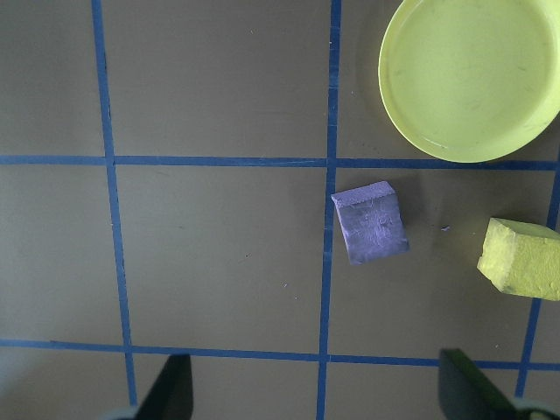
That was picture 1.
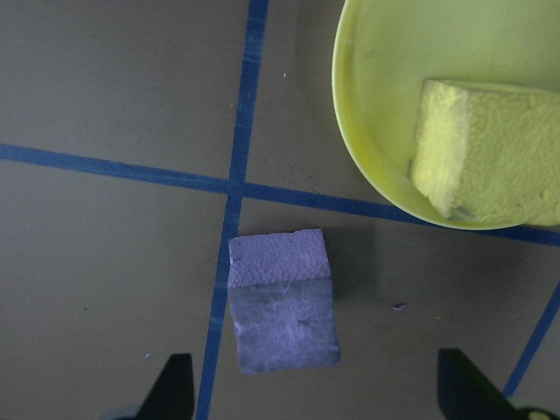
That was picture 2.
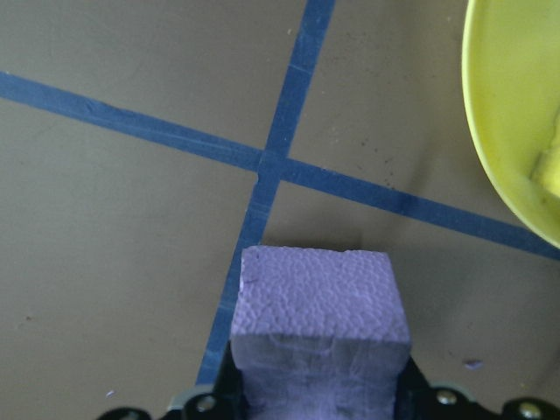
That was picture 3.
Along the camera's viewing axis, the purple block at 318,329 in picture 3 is 12.4 centimeters out.
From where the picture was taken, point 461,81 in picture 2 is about 21.7 centimeters away.
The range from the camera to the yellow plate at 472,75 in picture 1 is 40.0 centimeters.
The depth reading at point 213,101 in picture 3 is 16.6 centimeters.
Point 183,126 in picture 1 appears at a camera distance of 43.7 centimeters.
